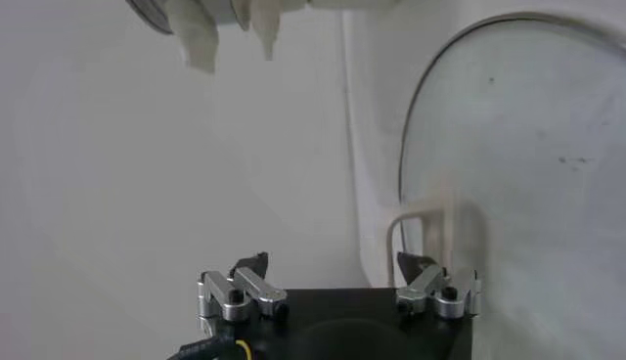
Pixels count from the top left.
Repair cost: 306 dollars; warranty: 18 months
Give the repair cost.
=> 306 dollars
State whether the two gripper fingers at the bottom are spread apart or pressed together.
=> Spread apart
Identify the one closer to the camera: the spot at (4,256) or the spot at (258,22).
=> spot at (258,22)
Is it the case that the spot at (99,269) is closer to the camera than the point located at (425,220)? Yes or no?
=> No.
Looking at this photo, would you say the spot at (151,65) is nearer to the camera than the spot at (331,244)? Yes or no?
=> Yes.
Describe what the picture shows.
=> A black and silver gripper faces a pale surface, with a large round, dark-rimmed object on the right and some pale, tapering shapes hanging in at the top left.
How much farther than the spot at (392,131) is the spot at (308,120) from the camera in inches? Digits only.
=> 8.6
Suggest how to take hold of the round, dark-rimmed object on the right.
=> Grip it gently and keep it steady
